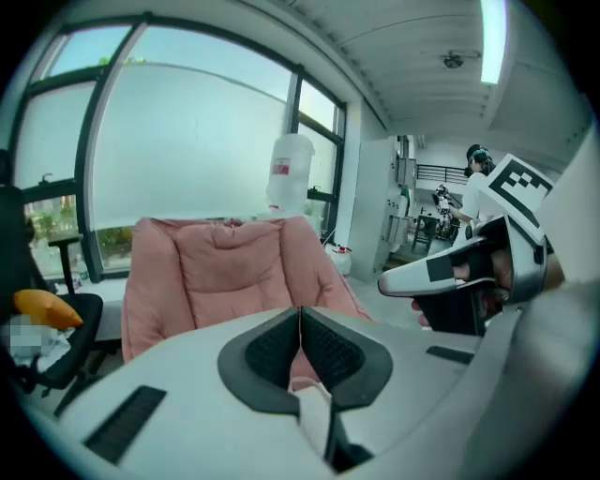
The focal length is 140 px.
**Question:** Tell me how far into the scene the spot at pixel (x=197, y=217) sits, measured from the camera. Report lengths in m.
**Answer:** The spot at pixel (x=197, y=217) sits about 1.02 m away.

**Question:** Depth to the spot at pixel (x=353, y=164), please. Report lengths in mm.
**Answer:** 1807 mm, roughly.

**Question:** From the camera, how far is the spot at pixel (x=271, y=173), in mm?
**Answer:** That's 849 mm.

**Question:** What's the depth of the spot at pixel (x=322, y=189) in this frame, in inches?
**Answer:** Depth: 75 in.

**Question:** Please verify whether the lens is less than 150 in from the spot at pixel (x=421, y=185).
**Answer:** no

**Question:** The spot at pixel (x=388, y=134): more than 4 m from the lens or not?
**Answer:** no

